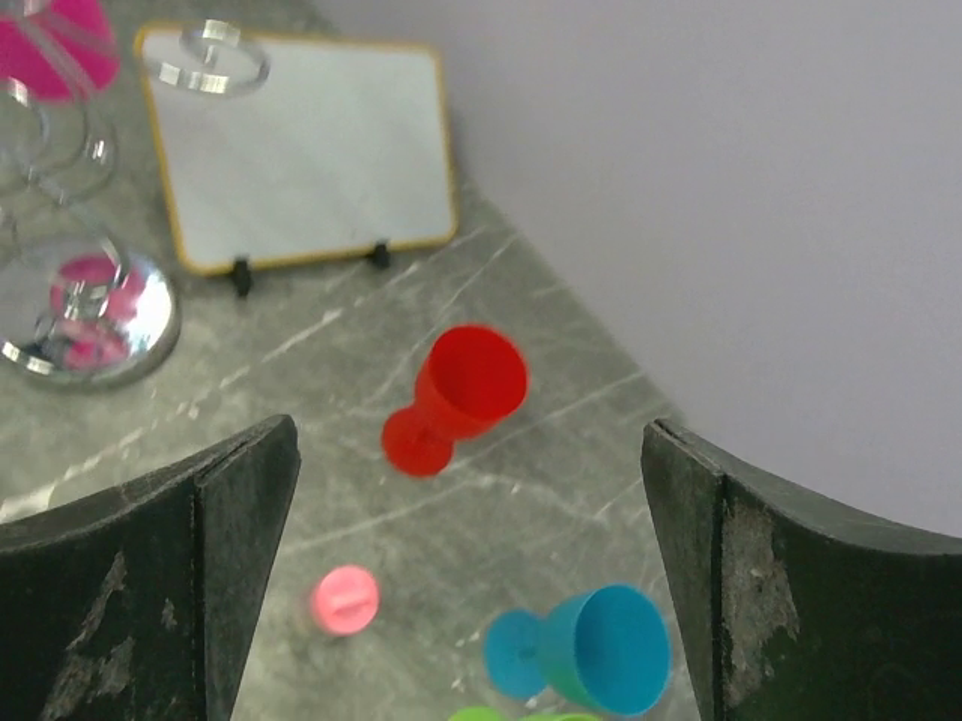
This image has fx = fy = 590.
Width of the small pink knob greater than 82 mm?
No.
